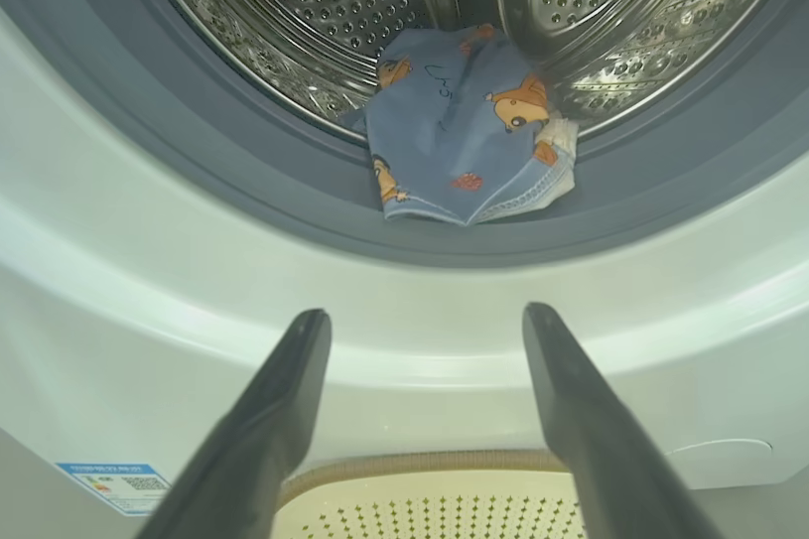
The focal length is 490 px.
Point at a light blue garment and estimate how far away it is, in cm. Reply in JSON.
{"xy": [492, 180], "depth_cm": 21.0}
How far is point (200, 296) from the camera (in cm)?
21.8
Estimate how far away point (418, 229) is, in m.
0.204
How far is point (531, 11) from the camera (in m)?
0.453
